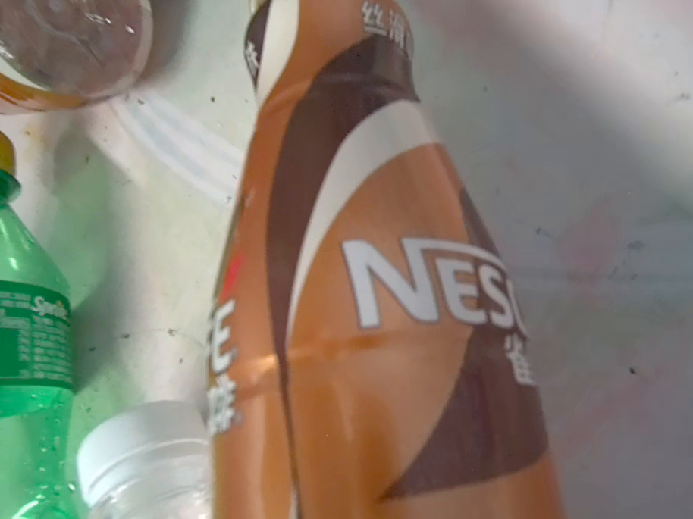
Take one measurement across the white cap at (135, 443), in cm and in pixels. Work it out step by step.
True size ≈ 1.7 cm
Endpoints: (122, 413), (150, 475)
Size in the image = sqrt((150 - 122)^2 + (475 - 413)^2) = 68 px
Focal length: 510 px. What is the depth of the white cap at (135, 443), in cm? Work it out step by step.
Distance from the camera = focal length * true size / size in the image = 510 * 1.7 / 68 = 12.8 cm
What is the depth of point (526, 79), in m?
0.139
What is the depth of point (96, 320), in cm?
19.2
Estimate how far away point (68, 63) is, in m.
0.165
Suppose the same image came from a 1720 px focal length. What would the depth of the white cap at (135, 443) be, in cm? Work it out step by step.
Distance from the camera = focal length * true size / size in the image = 1720 * 1.7 / 68 = 43.0 cm
